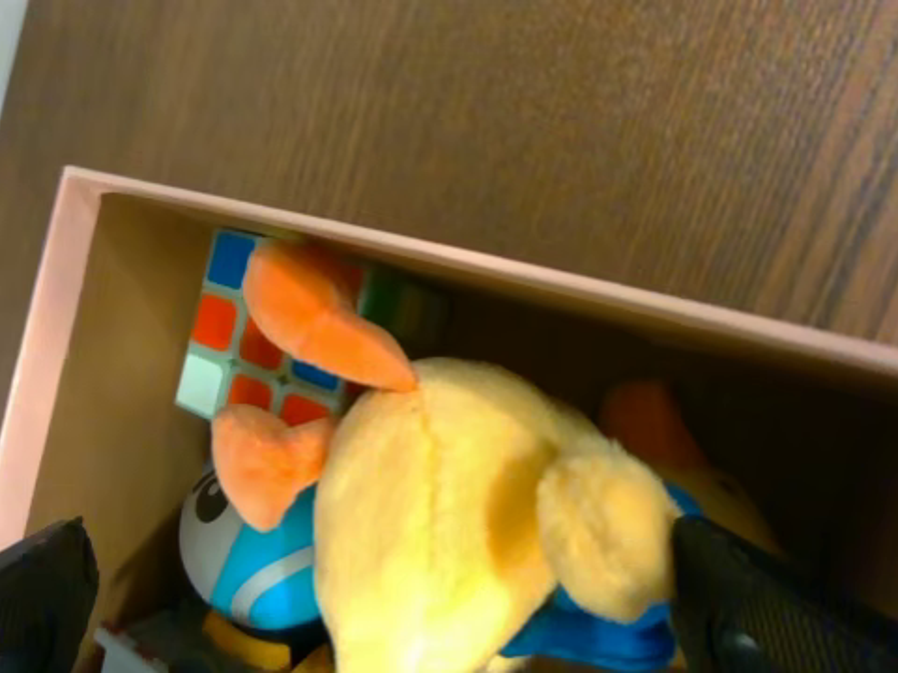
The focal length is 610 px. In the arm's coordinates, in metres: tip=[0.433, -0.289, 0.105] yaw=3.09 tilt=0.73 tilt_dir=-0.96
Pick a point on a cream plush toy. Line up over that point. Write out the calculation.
Cream plush toy: at (487, 505)
Where the gripper would land: (429, 530)
Offset right in the image ≈ 0.009 m
Offset up in the image ≈ 0.004 m
Image right, in the arm's axes = (cos(yaw), sin(yaw)) = (cos(3.09), sin(3.09)) = (-0.999, 0.052)
Image up, in the arm's axes = (-sin(yaw), cos(yaw)) = (-0.052, -0.999)
Move = offset right · image right + offset up · image up = 0.009 · (-0.999, 0.052) + 0.004 · (-0.052, -0.999) = (-0.009, -0.004) m
New position = tip + move = (0.433, -0.289) + (-0.009, -0.004) = (0.424, -0.293) m
Length of the move = √((-0.009)² + (-0.004)²) = 0.010 m
Already lined up (within 0.02 m)? 0.010 < 0.02, so yes
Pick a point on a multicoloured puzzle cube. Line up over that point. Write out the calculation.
Multicoloured puzzle cube: at (238, 372)
Where the gripper would land: (429, 530)
Offset right in the image ≈ -0.077 m
Offset up in the image ≈ 0.032 m
Image right, in the arm's axes = (cos(yaw), sin(yaw)) = (cos(3.09), sin(3.09)) = (-0.999, 0.052)
Image up, in the arm's axes = (-sin(yaw), cos(yaw)) = (-0.052, -0.999)
Move = offset right · image right + offset up · image up = -0.077 · (-0.999, 0.052) + 0.032 · (-0.052, -0.999) = (0.075, -0.036) m
New position = tip + move = (0.433, -0.289) + (0.075, -0.036) = (0.508, -0.325) m
Length of the move = √(0.075² + (-0.036)²) = 0.083 m
Already lined up (within 0.02 m)? 0.083 ≥ 0.02, so no
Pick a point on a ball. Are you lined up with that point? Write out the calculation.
Ball: at (251, 569)
Where the gripper would land: (429, 530)
Offset right in the image ≈ -0.068 m
Offset up in the image ≈ -0.023 m
Image right, in the arm's axes = (cos(yaw), sin(yaw)) = (cos(3.09), sin(3.09)) = (-0.999, 0.052)
Image up, in the arm's axes = (-sin(yaw), cos(yaw)) = (-0.052, -0.999)
Move = offset right · image right + offset up · image up = -0.068 · (-0.999, 0.052) + (-0.023) · (-0.052, -0.999) = (0.069, 0.019) m
New position = tip + move = (0.433, -0.289) + (0.069, 0.019) = (0.502, -0.270) m
Length of the move = √(0.069² + 0.019²) = 0.072 m
Lined up (within 0.02 m)? 0.072 ≥ 0.02, so no
